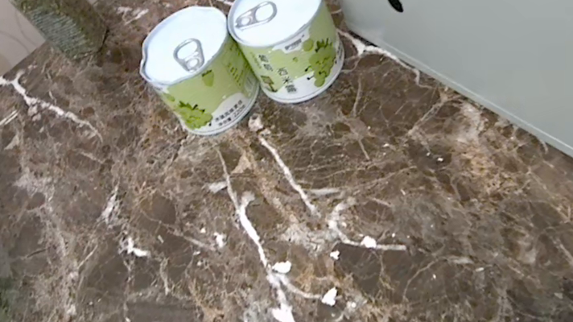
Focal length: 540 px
Edge to edge, how wide is the green can located at (x=201, y=80)?
0.067 m.

Which object lies further away from the lens, the green can located at (x=201, y=80) or the marble located at (x=330, y=311)?
The green can.

Checking: how far is the marble located at (x=330, y=311) from the green can located at (x=201, y=80)?
0.178 m.

